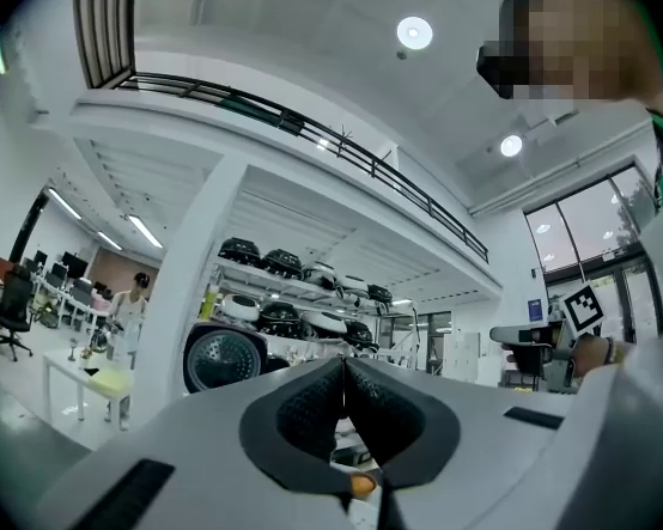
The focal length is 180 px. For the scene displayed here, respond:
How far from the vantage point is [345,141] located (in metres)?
2.307

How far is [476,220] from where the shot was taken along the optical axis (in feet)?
14.978

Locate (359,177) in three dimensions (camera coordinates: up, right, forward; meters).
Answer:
(0.886, 0.277, 1.718)

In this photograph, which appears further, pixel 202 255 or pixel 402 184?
pixel 402 184

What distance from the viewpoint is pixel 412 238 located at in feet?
6.602

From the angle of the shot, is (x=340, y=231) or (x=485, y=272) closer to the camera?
(x=340, y=231)

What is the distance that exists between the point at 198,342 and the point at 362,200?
1743mm

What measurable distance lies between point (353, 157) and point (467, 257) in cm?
246.2

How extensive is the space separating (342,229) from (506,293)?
4.292 m

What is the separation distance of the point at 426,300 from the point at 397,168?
3.967 m

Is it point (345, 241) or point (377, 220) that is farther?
point (345, 241)

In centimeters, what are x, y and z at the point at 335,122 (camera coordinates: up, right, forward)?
(288.6, 5.5, 313.6)

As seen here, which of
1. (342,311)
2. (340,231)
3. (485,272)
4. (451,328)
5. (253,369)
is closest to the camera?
(253,369)

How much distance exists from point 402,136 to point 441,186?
1631 millimetres

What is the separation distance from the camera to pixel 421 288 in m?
4.109

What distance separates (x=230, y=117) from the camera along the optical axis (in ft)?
4.029

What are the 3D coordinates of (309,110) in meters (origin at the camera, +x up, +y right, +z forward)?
(3.032, -0.465, 2.944)

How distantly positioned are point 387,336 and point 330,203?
636.0 centimetres

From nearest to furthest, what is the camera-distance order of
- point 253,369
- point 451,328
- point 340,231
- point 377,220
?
point 253,369
point 377,220
point 340,231
point 451,328

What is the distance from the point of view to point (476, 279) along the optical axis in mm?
2739

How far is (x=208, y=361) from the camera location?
47.7cm

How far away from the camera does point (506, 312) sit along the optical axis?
10.124 ft

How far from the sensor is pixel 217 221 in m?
1.095
